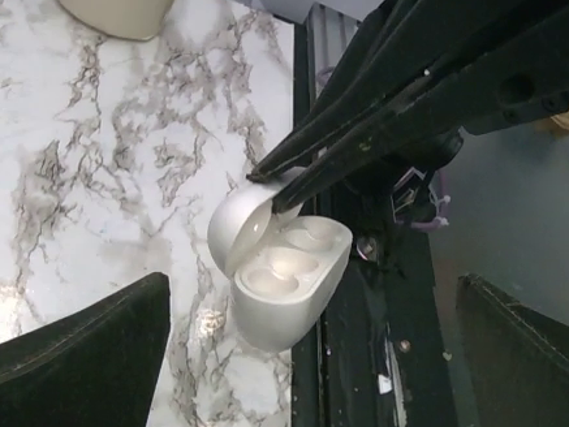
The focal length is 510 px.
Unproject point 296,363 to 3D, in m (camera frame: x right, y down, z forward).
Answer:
(0.010, 0.119, 0.402)

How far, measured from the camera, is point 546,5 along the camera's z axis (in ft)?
0.382

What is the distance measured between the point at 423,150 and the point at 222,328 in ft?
0.731

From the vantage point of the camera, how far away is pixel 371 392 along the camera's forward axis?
0.410 m

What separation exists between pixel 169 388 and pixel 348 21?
57.1cm

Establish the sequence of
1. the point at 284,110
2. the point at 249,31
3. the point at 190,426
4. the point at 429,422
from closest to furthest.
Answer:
the point at 190,426, the point at 429,422, the point at 284,110, the point at 249,31

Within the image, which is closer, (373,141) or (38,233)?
(373,141)

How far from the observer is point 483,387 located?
0.388 ft

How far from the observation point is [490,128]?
7.19 inches

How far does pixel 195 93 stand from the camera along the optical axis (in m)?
0.526

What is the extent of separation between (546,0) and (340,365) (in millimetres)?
347

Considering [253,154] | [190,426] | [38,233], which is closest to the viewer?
[190,426]

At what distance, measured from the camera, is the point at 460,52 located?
129 mm

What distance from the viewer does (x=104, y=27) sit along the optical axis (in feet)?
1.670

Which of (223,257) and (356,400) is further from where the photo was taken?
(356,400)

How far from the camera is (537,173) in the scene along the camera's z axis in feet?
2.337

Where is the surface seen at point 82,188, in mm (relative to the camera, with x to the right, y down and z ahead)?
(-157, -20, 415)

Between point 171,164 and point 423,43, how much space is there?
0.359 meters

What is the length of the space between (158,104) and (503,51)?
0.417 m

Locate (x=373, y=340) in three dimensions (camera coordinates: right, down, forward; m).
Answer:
(0.078, 0.111, 0.439)

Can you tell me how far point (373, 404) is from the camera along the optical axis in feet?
1.327

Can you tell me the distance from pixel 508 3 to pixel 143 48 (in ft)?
1.549
